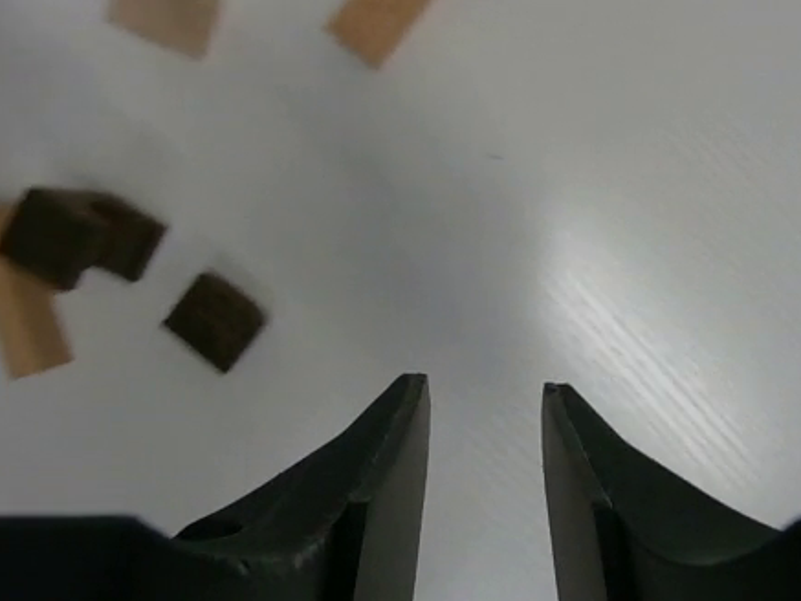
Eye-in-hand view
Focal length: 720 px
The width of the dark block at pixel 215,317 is 3.4 centimeters.
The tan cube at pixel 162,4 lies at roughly 28.3 centimeters from the camera.
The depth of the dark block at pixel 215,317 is 30.3 centimeters.
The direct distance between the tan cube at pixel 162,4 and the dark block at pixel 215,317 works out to 12.7 centimeters.
